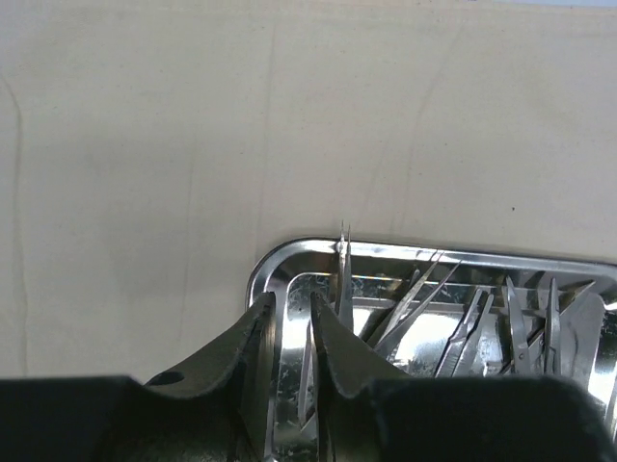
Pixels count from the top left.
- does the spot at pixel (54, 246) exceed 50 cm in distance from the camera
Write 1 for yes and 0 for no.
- 0
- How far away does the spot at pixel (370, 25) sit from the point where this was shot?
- 19.4 cm
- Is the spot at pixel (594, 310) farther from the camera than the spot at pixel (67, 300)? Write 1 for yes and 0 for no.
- 1
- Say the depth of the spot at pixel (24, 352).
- 19.6 cm
